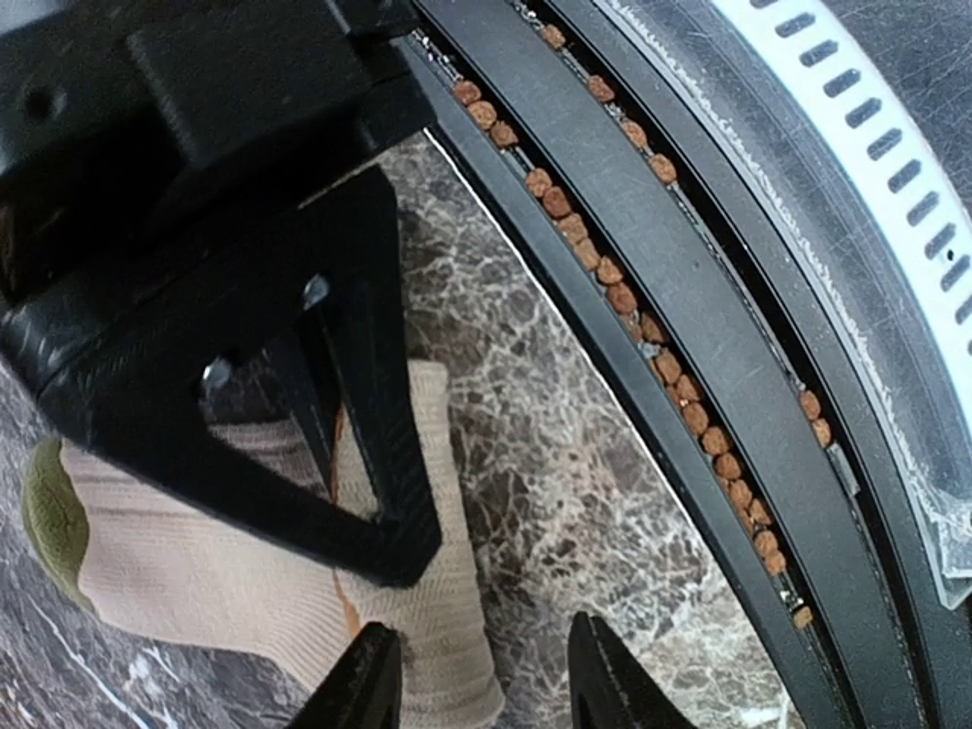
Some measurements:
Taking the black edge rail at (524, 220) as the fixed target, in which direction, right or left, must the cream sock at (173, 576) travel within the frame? right
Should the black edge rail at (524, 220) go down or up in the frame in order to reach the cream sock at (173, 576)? down
